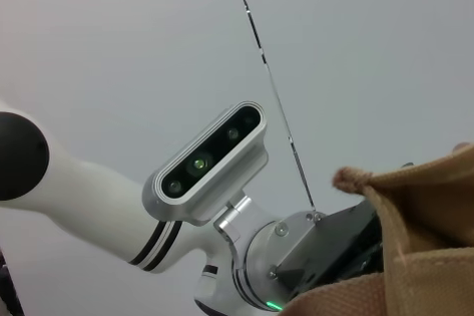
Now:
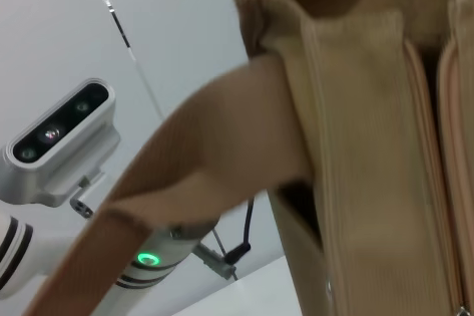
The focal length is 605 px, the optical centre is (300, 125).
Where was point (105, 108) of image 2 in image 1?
[256, 134]
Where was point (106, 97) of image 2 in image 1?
[258, 123]
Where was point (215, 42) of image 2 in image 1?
[345, 64]
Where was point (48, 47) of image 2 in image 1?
[191, 58]
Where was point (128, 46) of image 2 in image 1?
[263, 62]
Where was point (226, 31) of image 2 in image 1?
[357, 54]
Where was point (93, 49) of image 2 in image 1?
[231, 63]
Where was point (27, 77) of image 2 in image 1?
[170, 85]
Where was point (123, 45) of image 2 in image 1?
[258, 61]
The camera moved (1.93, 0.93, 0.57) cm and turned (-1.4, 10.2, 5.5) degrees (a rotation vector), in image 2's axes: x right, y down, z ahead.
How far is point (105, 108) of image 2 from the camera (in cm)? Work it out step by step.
In image 1: (256, 134)
Lens distortion: small
Corrected for the turn = (256, 134) rotated by (1.4, -10.2, -5.5) degrees = (146, 129)
Shift in x = 146 - 105 = 41 px
Pixels from centre = 146 - 300 = -154 px
Depth = (focal length · move right - pixels from centre · move ahead) / shift = (605 · 1.93 - (-154) · 0.57) / 41 = (1167.65 - (-87.78)) / 41 = 1255.43 / 41 = 30.6 cm
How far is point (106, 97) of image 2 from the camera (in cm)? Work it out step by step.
In image 1: (258, 123)
Lens distortion: small
Corrected for the turn = (258, 123) rotated by (1.4, -10.2, -5.5) degrees = (147, 117)
Shift in x = 147 - 106 = 41 px
Pixels from centre = 147 - 300 = -153 px
Depth = (focal length · move right - pixels from centre · move ahead) / shift = (605 · 1.93 - (-153) · 0.57) / 41 = (1167.65 - (-87.21)) / 41 = 1254.86 / 41 = 30.6 cm
